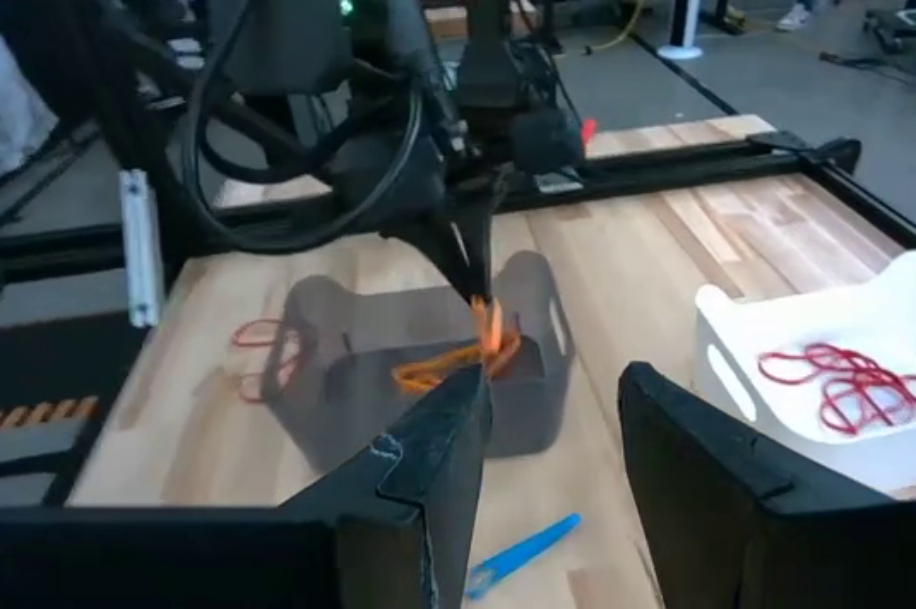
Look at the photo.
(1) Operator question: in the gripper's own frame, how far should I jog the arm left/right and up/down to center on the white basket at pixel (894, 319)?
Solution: Right: 0.287 m, down: 0.111 m
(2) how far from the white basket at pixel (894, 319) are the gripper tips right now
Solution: Approx. 0.431 m
